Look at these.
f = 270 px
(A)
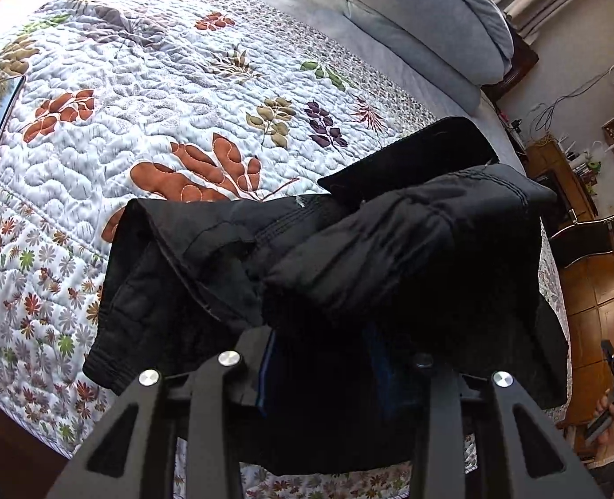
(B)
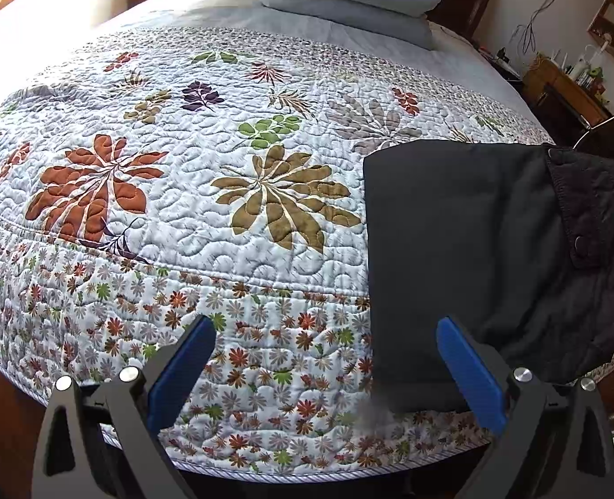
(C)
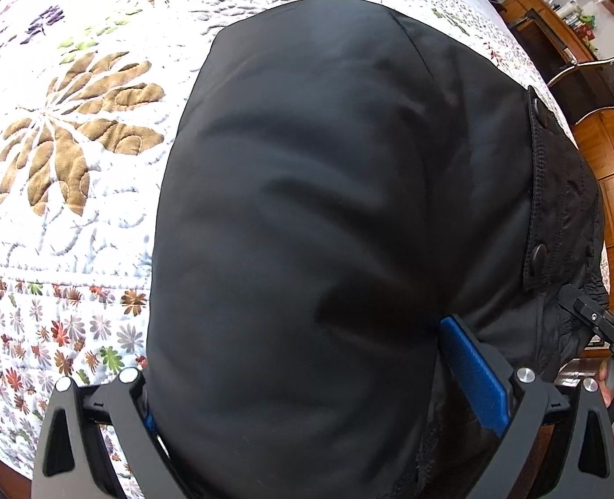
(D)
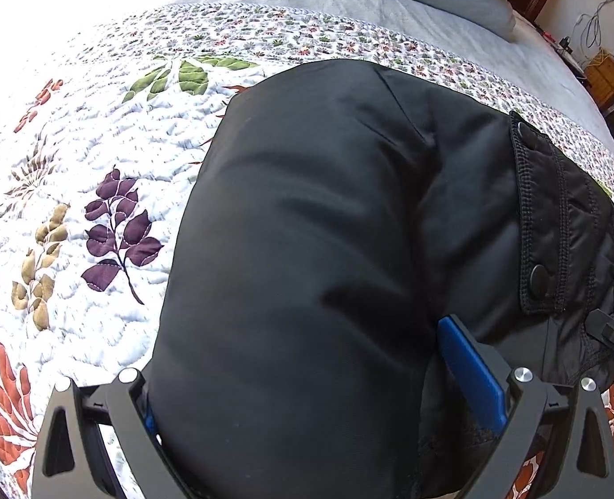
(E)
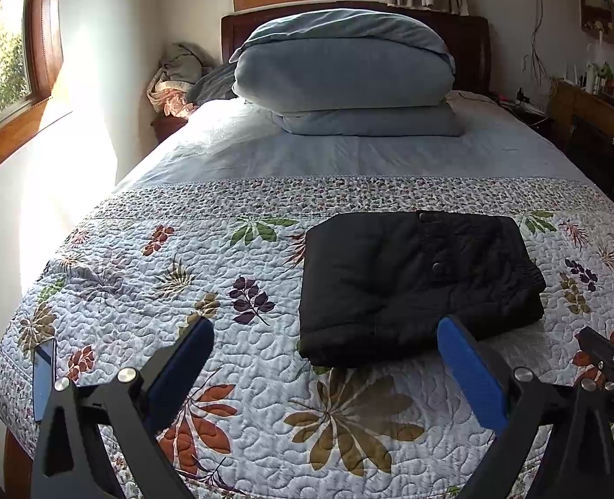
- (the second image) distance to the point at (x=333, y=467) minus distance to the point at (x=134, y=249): -3.4 centimeters
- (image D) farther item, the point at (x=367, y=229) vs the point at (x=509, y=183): the point at (x=509, y=183)
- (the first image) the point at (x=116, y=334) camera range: 11.5 centimeters
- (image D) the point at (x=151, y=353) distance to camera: 12.5 centimeters
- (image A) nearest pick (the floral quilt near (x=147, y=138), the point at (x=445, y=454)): the point at (x=445, y=454)
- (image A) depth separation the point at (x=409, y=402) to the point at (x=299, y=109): 26.1 centimeters
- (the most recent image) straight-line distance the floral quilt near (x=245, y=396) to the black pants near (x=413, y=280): 24.5 centimeters
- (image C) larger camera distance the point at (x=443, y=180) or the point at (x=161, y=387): the point at (x=443, y=180)
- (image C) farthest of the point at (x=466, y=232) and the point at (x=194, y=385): the point at (x=466, y=232)
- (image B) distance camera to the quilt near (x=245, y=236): 22.4 centimeters
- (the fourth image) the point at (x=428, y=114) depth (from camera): 11.7 centimeters
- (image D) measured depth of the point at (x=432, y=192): 11.4 centimeters
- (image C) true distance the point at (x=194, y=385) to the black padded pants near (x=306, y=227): 5.6 centimeters
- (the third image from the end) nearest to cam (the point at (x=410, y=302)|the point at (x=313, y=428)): the point at (x=313, y=428)
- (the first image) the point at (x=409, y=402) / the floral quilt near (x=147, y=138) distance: 24.5 centimeters
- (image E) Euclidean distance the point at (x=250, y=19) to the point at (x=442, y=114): 136.3 centimeters
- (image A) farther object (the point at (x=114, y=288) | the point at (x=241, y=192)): the point at (x=241, y=192)
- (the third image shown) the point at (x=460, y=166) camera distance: 10.4 centimeters
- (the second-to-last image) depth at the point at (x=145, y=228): 15.0 centimeters
